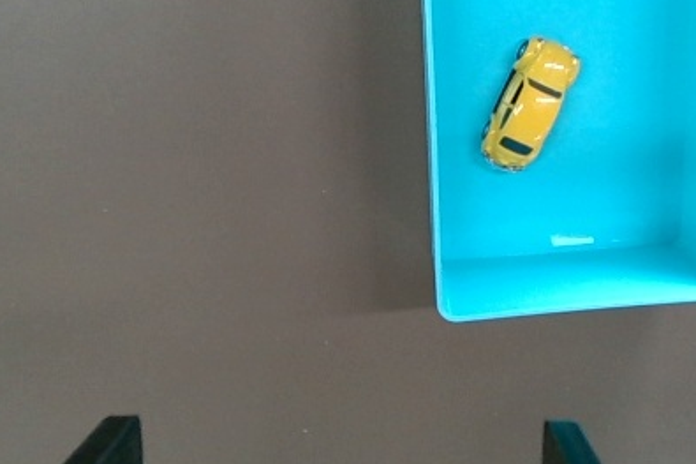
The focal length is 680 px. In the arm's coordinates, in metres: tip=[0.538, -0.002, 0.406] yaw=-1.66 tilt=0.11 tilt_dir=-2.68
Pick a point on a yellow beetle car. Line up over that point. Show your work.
Yellow beetle car: pixel (543, 71)
Spot straight below the gripper: (347, 158)
Offset right in the picture: about 0.154 m
Offset up in the picture: about 0.070 m
Picture right, in the arm's axes = (cos(yaw), sin(yaw)) = (cos(-1.66), sin(-1.66)) = (-0.089, -0.996)
Picture up, in the arm's axes = (-sin(yaw), cos(yaw)) = (0.996, -0.089)
Move = offset right * picture right + offset up * picture up = 0.154 * (-0.089, -0.996) + 0.070 * (0.996, -0.089) = (0.056, -0.160) m
New position = tip + move = (0.538, -0.002) + (0.056, -0.160) = (0.594, -0.162) m
Distance to move = sqrt(0.056^2 + (-0.160)^2) = 0.170 m
Lined up already (within 0.02 m)? 0.170 >= 0.02, so no
